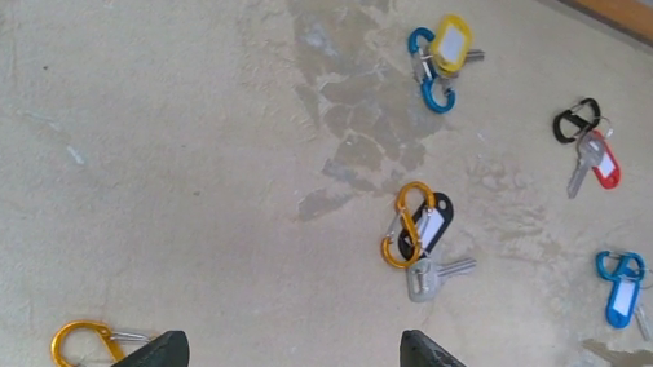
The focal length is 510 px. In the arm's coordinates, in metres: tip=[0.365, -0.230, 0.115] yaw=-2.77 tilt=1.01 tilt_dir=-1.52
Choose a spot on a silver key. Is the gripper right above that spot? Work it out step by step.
Silver key: at (427, 275)
Going straight down, the gripper lands at: (206, 329)
Error right in the picture ≈ 0.127 m
Error up in the picture ≈ 0.029 m
Picture right, in the arm's axes = (cos(yaw), sin(yaw)) = (cos(-2.77), sin(-2.77)) = (-0.932, -0.363)
Picture up, in the arm's axes = (-sin(yaw), cos(yaw)) = (0.363, -0.932)
Move = error right * picture right + error up * picture up = 0.127 * (-0.932, -0.363) + 0.029 * (0.363, -0.932) = (-0.108, -0.073) m
Target = tip + move = (0.365, -0.230) + (-0.108, -0.073) = (0.257, -0.303) m
Distance to move = sqrt((-0.108)^2 + (-0.073)^2) = 0.130 m
Lined up (within 0.02 m)? 0.130 >= 0.02, so no
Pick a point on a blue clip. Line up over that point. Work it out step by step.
Blue clip: at (626, 278)
Going straight down, the gripper lands at: (206, 329)
Error right in the picture ≈ 0.313 m
Error up in the picture ≈ 0.033 m
Picture right, in the arm's axes = (cos(yaw), sin(yaw)) = (cos(-2.77), sin(-2.77)) = (-0.932, -0.363)
Picture up, in the arm's axes = (-sin(yaw), cos(yaw)) = (0.363, -0.932)
Move = error right * picture right + error up * picture up = 0.313 * (-0.932, -0.363) + 0.033 * (0.363, -0.932) = (-0.280, -0.144) m
Target = tip + move = (0.365, -0.230) + (-0.280, -0.144) = (0.085, -0.374) m
Distance to move = sqrt((-0.280)^2 + (-0.144)^2) = 0.315 m
Lined up to begin with (within 0.02 m)? 0.315 >= 0.02, so no
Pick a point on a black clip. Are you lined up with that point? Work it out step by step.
Black clip: at (570, 114)
Going straight down, the gripper lands at: (206, 329)
Error right in the picture ≈ 0.252 m
Error up in the picture ≈ 0.146 m
Picture right, in the arm's axes = (cos(yaw), sin(yaw)) = (cos(-2.77), sin(-2.77)) = (-0.932, -0.363)
Picture up, in the arm's axes = (-sin(yaw), cos(yaw)) = (0.363, -0.932)
Move = error right * picture right + error up * picture up = 0.252 * (-0.932, -0.363) + 0.146 * (0.363, -0.932) = (-0.182, -0.228) m
Target = tip + move = (0.365, -0.230) + (-0.182, -0.228) = (0.183, -0.458) m
Distance to move = sqrt((-0.182)^2 + (-0.228)^2) = 0.292 m
Lined up (within 0.02 m)? 0.292 >= 0.02, so no
